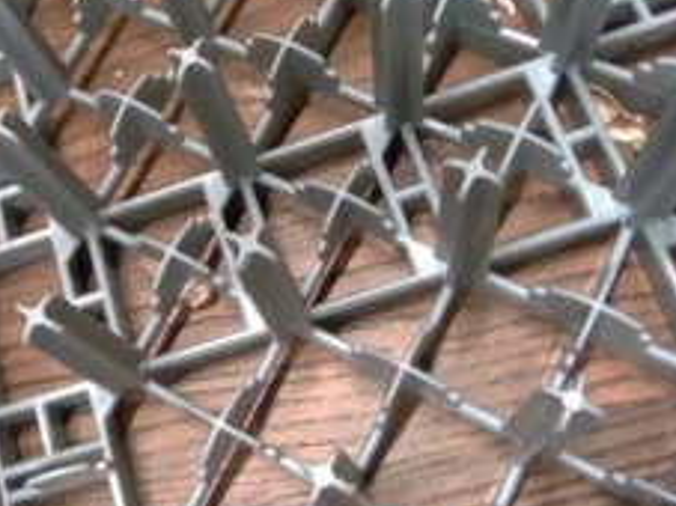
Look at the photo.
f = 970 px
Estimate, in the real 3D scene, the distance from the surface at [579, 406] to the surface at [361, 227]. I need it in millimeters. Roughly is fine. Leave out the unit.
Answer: 110
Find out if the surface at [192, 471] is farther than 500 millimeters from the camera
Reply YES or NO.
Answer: NO
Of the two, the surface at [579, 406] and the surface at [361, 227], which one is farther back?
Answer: surface at [361, 227]
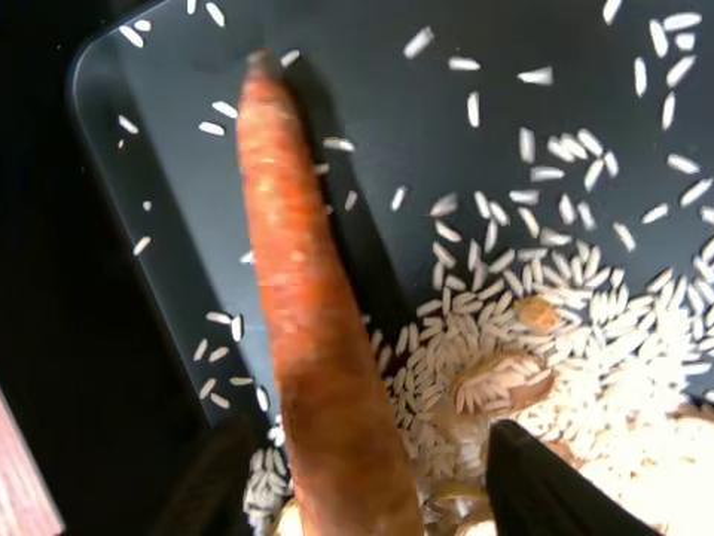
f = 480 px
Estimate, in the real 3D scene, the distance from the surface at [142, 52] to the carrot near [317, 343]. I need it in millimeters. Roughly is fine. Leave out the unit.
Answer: 85
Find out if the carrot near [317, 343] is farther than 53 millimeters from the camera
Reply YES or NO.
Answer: YES
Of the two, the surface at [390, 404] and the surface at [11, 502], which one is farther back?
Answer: surface at [11, 502]
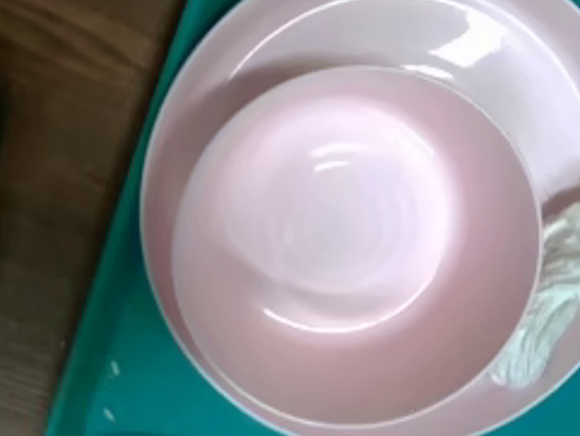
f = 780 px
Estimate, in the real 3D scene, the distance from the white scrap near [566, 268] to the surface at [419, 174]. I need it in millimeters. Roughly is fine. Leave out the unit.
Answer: 64
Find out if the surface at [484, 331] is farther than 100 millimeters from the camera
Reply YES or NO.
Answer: YES
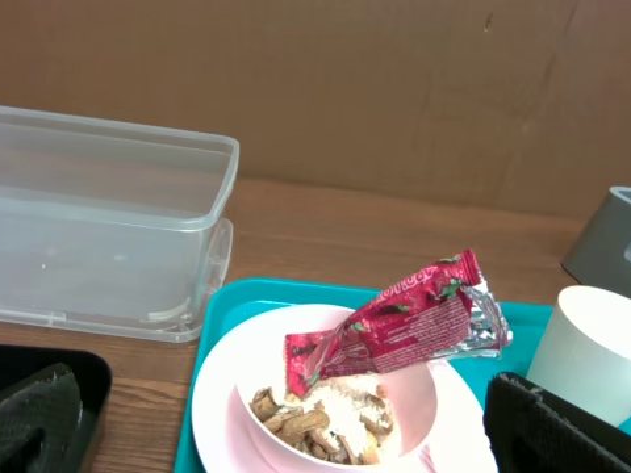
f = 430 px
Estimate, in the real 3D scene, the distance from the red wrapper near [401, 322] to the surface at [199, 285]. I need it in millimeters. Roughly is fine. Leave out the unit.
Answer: 161
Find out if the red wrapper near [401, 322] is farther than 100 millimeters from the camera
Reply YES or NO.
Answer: YES
